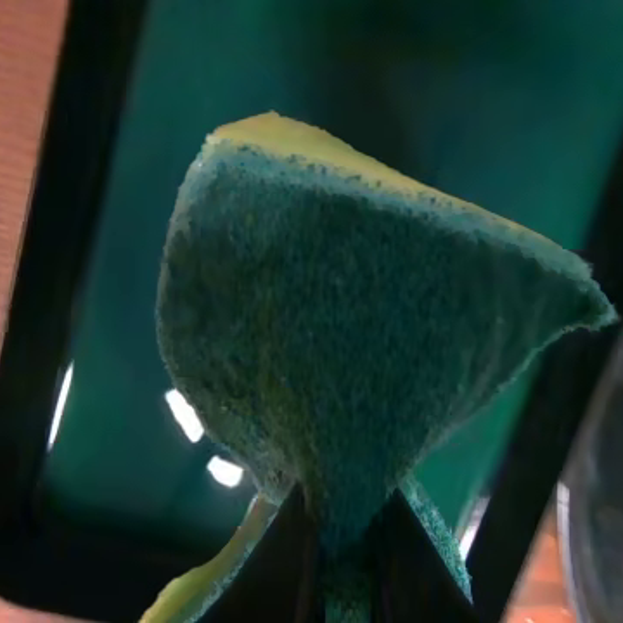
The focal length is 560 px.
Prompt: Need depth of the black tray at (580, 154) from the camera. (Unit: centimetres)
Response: It's roughly 20.4 cm from the lens.

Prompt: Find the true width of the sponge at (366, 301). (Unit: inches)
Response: It measures about 2.3 in.

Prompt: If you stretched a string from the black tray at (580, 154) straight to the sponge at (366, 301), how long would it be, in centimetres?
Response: Straight line: 16.0 cm.

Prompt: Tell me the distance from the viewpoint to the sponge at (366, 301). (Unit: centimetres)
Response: 7.9 cm or so.

